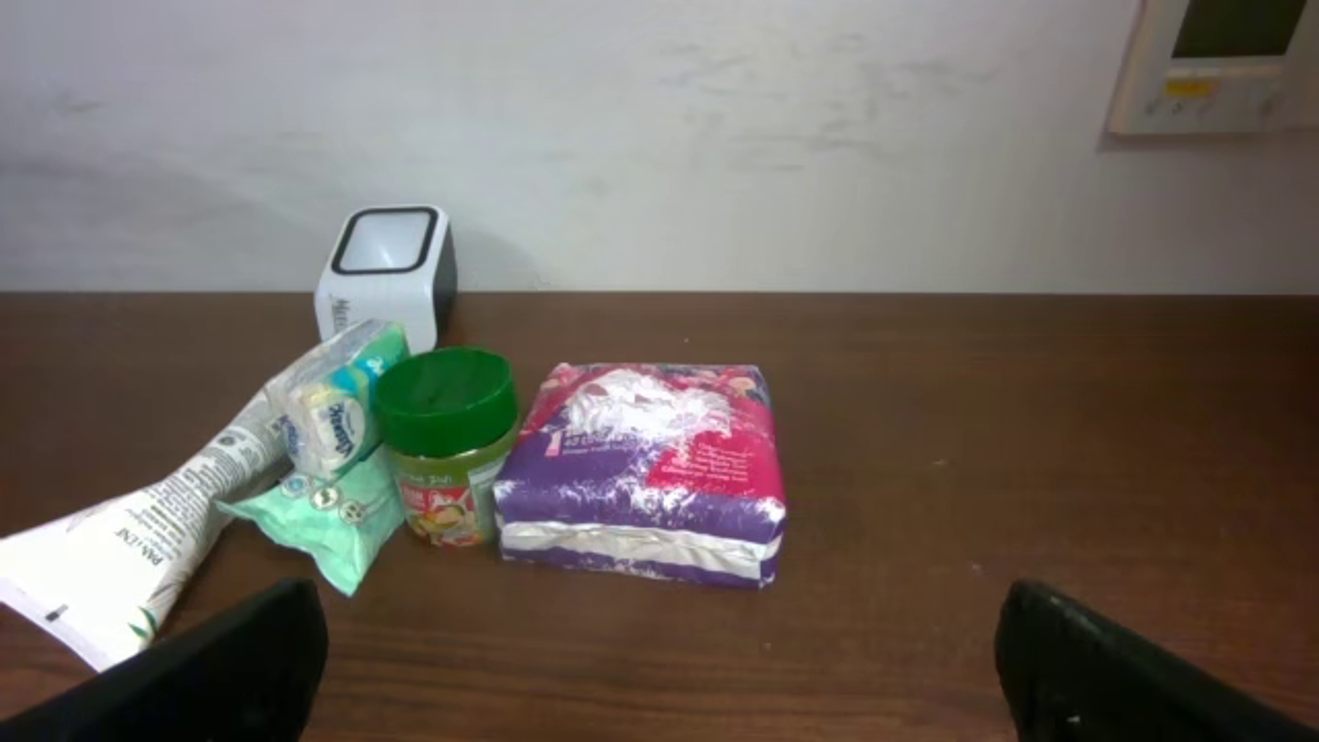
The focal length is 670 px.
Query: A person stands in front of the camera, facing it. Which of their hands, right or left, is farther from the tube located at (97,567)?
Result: left
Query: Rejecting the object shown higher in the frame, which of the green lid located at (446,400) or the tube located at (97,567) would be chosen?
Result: the tube
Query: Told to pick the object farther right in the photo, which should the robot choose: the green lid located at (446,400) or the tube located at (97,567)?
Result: the green lid
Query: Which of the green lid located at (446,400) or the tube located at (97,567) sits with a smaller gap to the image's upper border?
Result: the green lid
